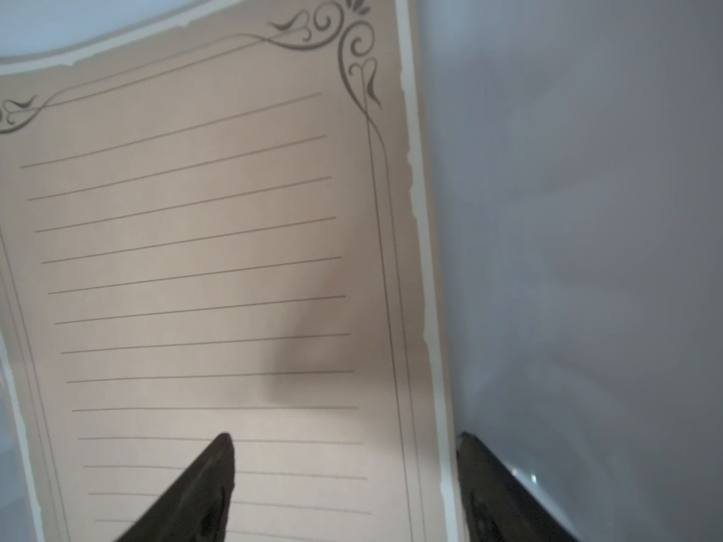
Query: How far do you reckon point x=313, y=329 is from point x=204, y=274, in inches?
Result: Roughly 1.7 in.
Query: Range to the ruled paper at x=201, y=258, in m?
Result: Roughly 0.105 m.
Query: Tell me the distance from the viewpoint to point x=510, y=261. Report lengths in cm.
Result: Roughly 8.6 cm.
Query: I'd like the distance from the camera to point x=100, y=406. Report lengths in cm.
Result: Roughly 12.1 cm.
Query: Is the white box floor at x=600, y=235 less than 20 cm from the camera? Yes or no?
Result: Yes.
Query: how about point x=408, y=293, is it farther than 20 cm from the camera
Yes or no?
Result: No.
